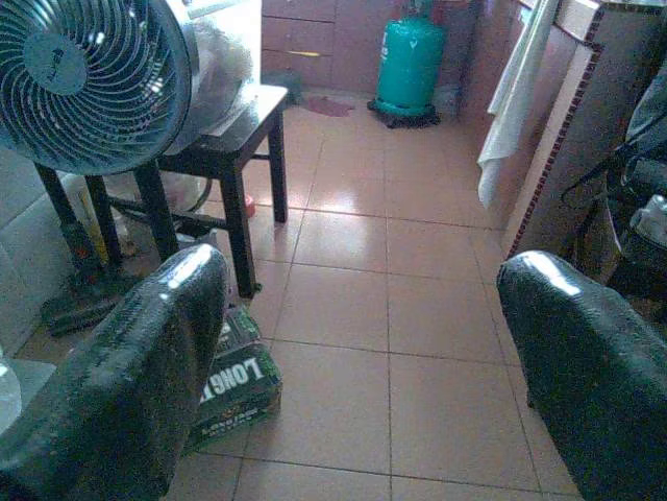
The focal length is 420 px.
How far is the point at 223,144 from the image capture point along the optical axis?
0.826 meters

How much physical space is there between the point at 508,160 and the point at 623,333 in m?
1.286

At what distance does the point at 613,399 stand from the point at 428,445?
82.7 centimetres

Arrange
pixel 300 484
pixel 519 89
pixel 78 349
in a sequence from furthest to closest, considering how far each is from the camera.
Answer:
pixel 519 89 → pixel 300 484 → pixel 78 349

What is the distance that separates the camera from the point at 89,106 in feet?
1.524

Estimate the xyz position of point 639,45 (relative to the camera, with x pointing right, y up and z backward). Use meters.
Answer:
(0.628, 0.412, -0.873)

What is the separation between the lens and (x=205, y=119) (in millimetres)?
826

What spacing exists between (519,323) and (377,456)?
0.791 metres

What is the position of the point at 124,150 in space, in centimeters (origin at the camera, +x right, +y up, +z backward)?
(-24.7, 10.9, -48.8)

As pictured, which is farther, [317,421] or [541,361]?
[317,421]

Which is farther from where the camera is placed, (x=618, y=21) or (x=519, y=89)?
(x=519, y=89)

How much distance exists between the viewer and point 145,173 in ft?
2.158

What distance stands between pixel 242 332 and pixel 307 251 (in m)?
0.423

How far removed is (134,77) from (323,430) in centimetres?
67.8

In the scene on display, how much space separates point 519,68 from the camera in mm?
1087

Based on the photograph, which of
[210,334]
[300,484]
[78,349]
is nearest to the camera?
[78,349]

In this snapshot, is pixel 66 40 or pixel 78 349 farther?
pixel 66 40

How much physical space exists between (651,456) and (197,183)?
112.9cm

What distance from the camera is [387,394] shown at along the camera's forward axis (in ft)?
2.851

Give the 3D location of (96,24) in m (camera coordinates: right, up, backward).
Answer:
(-0.249, 0.227, -0.433)

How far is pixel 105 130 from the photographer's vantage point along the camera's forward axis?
47.8 cm

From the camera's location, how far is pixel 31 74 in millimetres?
437

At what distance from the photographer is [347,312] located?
102.3 centimetres
